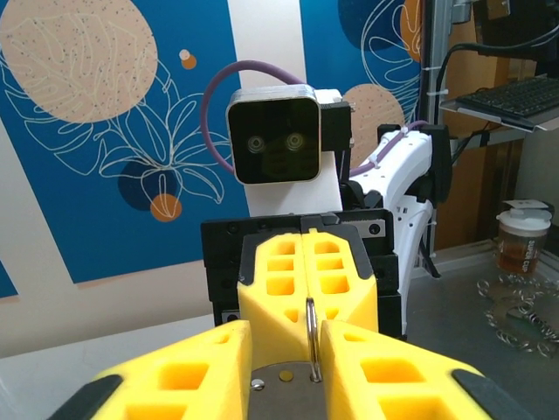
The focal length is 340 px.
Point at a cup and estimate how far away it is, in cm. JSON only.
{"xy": [522, 227], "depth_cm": 71.2}
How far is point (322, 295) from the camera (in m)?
0.116
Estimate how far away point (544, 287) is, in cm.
70.1
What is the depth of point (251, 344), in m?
0.108
